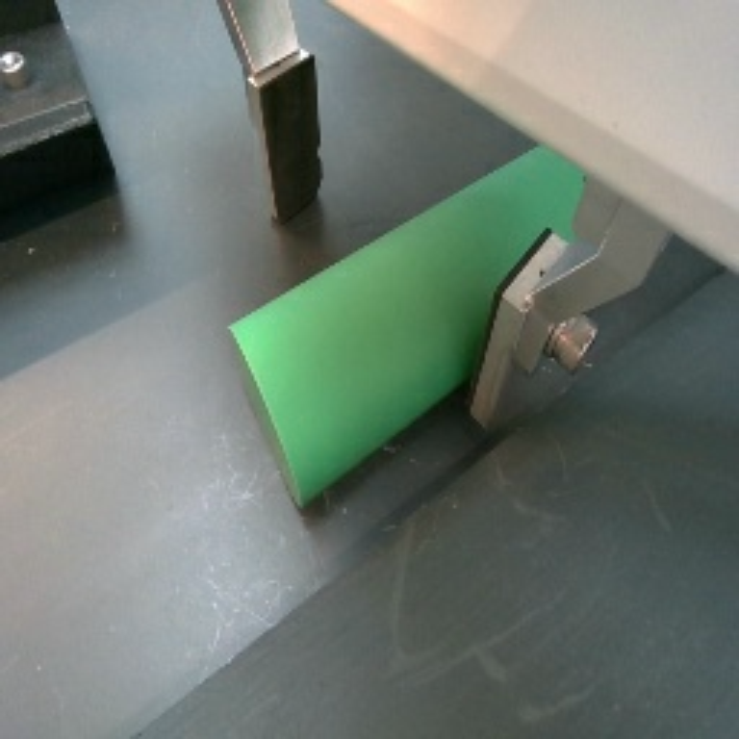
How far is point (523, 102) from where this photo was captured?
7.1 centimetres

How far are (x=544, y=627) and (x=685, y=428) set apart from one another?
55mm

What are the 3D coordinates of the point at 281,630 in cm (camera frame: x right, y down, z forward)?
(-1.8, 4.4, 10.1)

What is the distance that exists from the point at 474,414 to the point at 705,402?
0.056 metres

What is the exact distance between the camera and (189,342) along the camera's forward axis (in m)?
0.147

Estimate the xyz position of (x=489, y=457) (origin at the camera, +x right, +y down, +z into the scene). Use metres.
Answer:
(0.035, 0.018, 0.123)

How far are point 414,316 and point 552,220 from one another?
55mm

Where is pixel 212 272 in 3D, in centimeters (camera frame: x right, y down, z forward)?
(-5.2, -2.5, 15.8)

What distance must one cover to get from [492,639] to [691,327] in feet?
0.348

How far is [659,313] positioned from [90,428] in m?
0.194

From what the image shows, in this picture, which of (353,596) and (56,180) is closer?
(353,596)

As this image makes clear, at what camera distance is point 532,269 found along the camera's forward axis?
10.9 centimetres

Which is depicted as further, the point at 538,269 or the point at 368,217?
the point at 368,217

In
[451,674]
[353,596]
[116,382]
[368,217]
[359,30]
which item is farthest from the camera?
[359,30]

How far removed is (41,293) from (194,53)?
0.111m

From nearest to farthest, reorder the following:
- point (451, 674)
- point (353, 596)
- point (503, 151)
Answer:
point (451, 674), point (353, 596), point (503, 151)

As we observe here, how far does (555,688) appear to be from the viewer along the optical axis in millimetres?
73

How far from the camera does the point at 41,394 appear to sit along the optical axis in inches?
5.37

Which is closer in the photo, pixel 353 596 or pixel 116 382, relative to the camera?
pixel 353 596

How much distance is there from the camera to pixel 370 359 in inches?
4.57

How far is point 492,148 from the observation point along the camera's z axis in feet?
0.633

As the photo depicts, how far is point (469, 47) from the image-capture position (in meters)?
0.074

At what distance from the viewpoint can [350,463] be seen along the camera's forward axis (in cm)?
11.4
